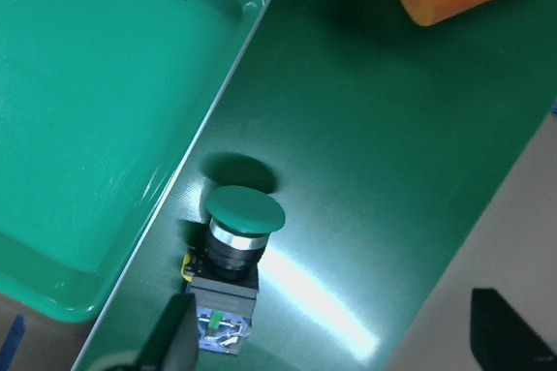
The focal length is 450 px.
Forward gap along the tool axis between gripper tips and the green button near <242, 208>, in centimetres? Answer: Roughly 5.6 cm.
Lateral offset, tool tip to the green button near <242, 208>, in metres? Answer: About 0.038 m left, I think.
